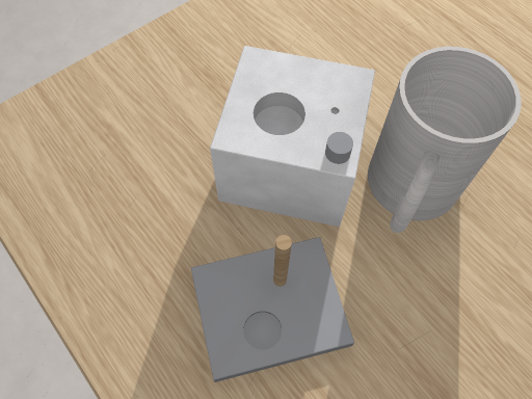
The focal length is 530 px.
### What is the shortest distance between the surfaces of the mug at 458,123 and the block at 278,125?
0.014 meters

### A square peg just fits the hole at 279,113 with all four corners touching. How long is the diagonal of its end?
0.035 meters

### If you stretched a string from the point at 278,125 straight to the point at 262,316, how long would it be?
0.131 meters

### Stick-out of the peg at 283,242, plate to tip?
0.070 meters

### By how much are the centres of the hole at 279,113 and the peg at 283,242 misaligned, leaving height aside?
0.094 meters

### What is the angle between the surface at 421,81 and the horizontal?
90°

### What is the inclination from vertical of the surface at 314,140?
90°

